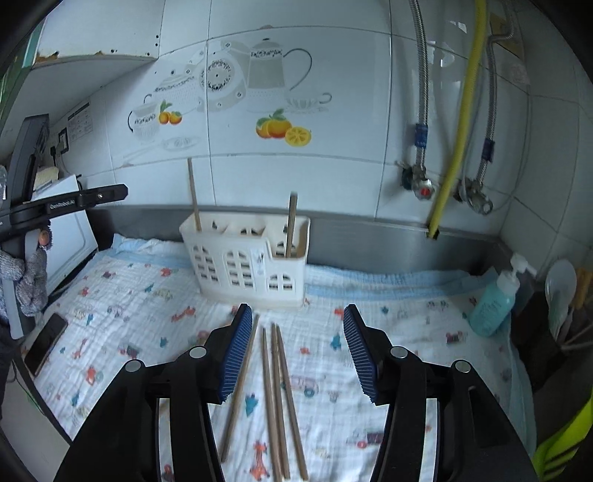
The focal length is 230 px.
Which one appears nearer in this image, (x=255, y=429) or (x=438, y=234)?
(x=255, y=429)

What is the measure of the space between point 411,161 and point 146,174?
1.896ft

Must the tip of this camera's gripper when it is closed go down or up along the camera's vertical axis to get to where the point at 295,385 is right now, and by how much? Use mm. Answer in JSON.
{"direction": "down", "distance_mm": 139}

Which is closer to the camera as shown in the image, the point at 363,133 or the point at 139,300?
the point at 363,133

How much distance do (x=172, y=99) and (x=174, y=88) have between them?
0.025 metres

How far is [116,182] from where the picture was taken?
1.523ft

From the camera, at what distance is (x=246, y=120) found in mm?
356

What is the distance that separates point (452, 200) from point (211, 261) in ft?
1.502

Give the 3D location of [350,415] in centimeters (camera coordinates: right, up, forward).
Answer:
(6.8, -20.3, 22.6)

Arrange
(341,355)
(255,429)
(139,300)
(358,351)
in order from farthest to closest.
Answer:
(139,300), (341,355), (255,429), (358,351)

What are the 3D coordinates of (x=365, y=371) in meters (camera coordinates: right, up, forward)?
(0.028, -0.047, 0.079)

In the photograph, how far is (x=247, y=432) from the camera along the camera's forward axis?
8.11 inches

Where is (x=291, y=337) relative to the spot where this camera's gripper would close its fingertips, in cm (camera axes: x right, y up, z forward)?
(-0.8, -9.3, 20.3)

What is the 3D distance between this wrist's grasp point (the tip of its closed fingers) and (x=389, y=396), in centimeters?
7.5

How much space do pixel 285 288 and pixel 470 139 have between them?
0.416 m

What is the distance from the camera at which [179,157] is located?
41.0 cm

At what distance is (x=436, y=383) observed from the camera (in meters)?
0.061

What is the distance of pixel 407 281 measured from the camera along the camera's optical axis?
43.3cm

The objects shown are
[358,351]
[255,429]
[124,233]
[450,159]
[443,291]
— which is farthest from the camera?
[124,233]

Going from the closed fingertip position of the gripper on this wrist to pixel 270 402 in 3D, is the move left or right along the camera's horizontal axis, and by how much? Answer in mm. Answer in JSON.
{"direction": "left", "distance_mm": 33}

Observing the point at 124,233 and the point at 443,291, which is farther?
the point at 124,233

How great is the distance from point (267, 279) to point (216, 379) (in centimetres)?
27.4

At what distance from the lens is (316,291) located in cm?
41.4

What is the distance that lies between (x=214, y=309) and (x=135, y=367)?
1.075 ft

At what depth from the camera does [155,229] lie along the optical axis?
1.619 ft

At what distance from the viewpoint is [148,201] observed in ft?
1.589

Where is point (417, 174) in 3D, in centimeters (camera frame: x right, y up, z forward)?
(20.4, 13.0, 32.7)
